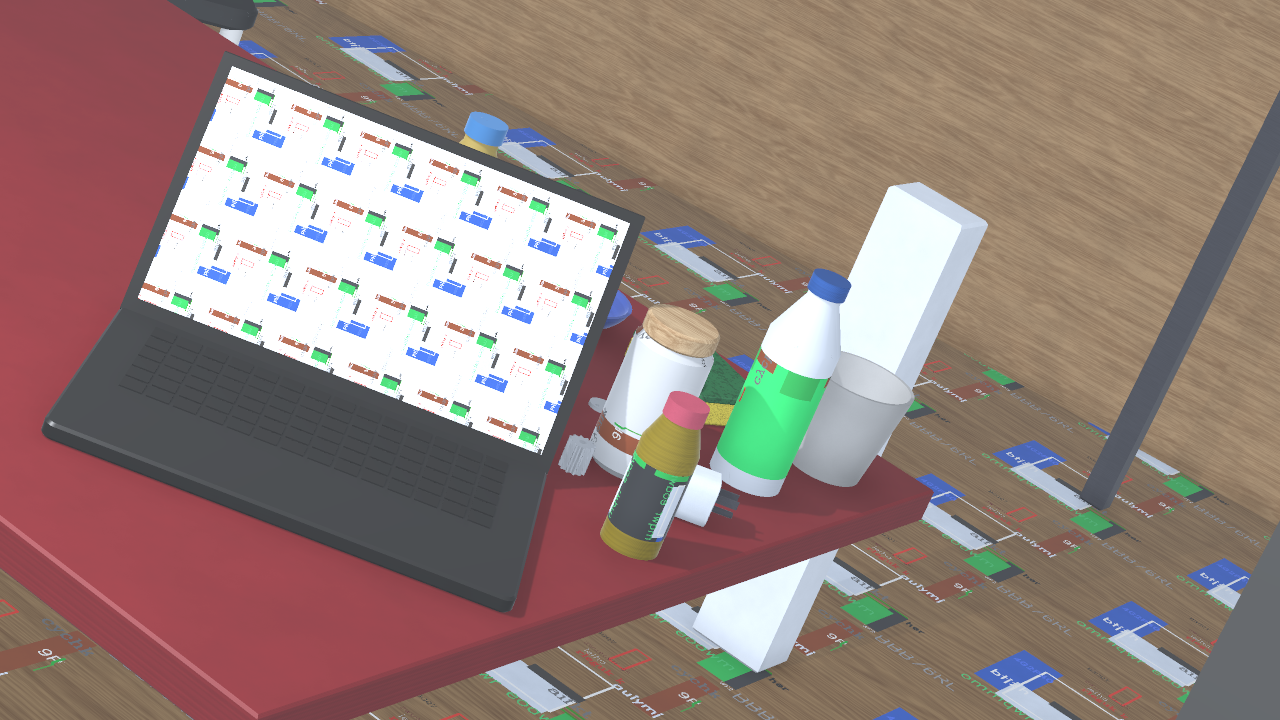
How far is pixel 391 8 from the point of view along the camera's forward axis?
5499mm

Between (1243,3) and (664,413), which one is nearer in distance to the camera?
(664,413)

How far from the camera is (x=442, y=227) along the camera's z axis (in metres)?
2.107

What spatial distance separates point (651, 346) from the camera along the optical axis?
2129mm

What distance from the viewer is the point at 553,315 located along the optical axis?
2110mm

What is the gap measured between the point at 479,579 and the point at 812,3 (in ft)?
10.979

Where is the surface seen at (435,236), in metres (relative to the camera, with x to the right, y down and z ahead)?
(-0.145, -0.088, 2.106)

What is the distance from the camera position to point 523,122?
5364 millimetres

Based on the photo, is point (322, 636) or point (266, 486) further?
point (266, 486)

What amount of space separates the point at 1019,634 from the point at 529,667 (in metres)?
0.916

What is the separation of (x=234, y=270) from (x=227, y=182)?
0.206 ft

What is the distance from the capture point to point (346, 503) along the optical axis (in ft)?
6.341

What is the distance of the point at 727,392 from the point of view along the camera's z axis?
232.7 centimetres

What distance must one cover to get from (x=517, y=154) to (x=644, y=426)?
3080mm

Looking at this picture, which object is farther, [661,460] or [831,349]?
[831,349]

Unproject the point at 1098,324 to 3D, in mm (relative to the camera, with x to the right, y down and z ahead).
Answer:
(777, -60, 5028)

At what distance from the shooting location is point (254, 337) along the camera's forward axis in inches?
82.01
